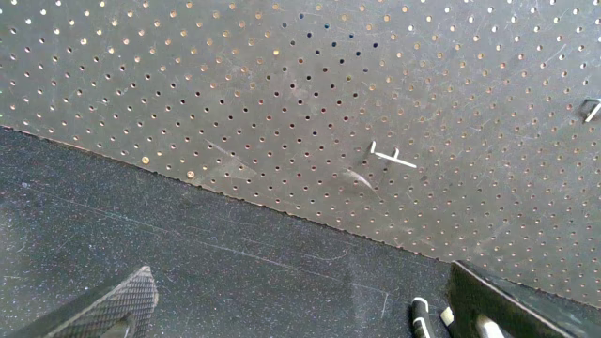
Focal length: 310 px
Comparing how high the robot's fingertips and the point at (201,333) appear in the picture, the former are higher.
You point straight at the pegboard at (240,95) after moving 7.2 cm left and 0.2 cm up.
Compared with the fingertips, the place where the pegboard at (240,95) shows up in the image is higher.
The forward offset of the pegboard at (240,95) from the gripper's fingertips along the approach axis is 24.4 cm.
